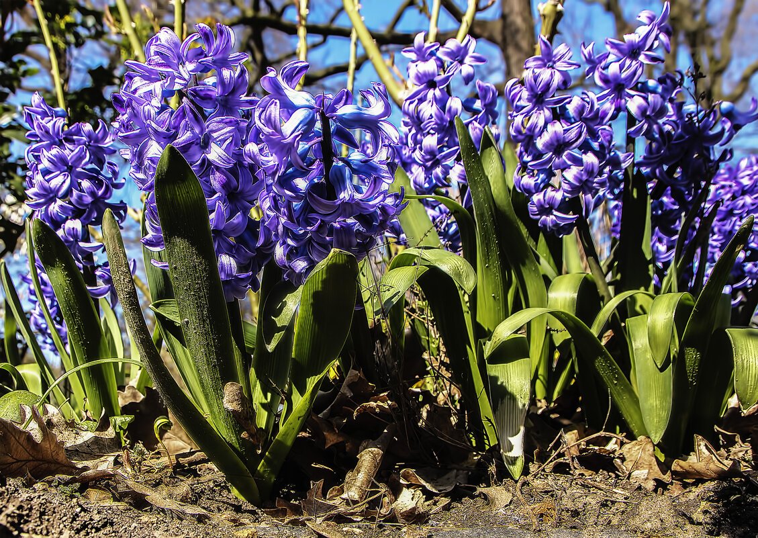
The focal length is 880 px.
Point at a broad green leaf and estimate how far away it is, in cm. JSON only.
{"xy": [199, 288], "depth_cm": 51.0}
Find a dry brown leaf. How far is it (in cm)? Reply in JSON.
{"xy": [706, 463], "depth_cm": 59.7}
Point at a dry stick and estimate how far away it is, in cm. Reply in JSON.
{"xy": [367, 467], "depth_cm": 57.1}
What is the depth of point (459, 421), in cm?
66.7
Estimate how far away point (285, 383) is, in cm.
57.1
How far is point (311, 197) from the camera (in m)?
0.510
